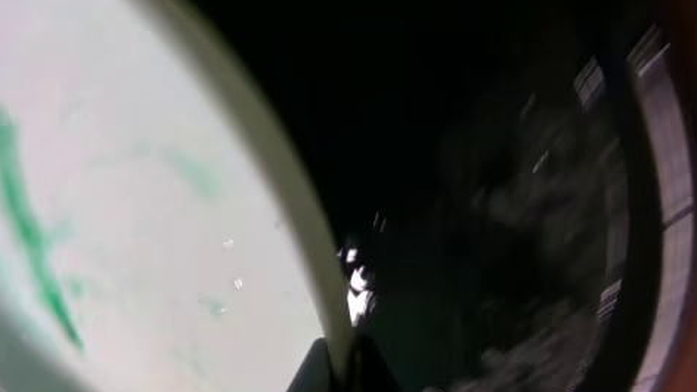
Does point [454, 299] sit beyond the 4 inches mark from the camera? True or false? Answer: True.
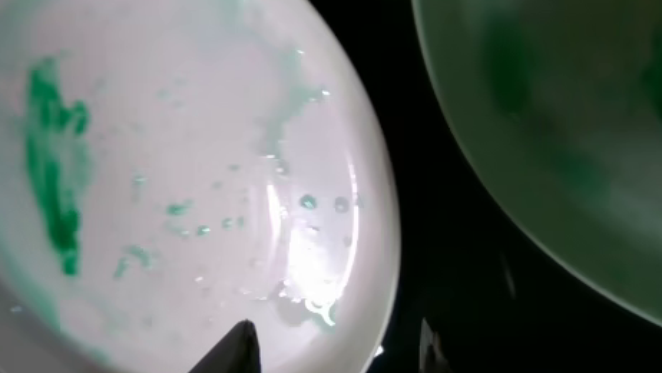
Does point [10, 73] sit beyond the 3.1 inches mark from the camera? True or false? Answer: True.
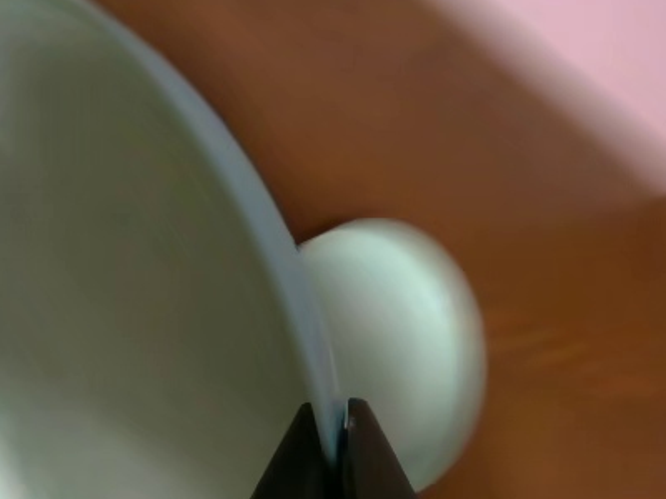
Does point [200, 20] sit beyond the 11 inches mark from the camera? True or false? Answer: True.
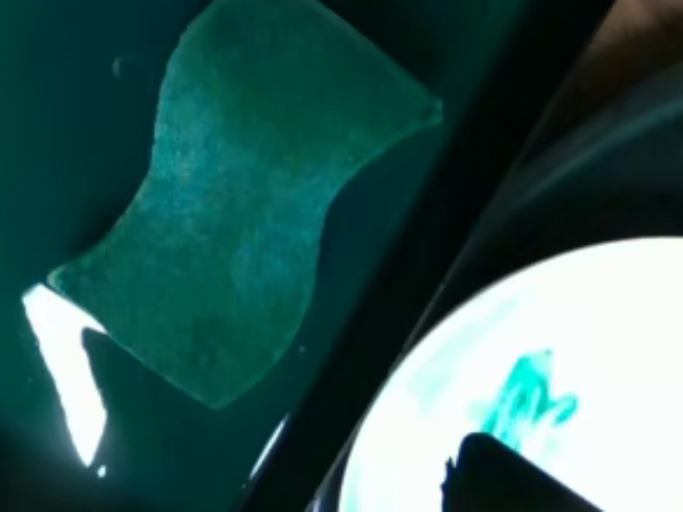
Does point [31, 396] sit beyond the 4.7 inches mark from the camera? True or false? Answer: True.
